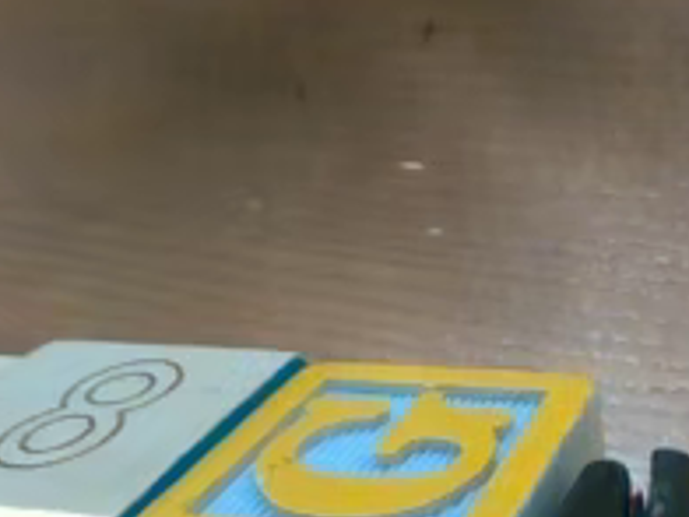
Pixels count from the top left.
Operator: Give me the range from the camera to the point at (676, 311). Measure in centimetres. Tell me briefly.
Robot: About 26.0cm from the camera.
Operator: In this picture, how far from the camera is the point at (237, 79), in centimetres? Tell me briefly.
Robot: 31.3cm, roughly.
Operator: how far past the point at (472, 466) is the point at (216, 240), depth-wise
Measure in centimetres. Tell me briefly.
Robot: The point at (216, 240) is 21.6cm farther back.
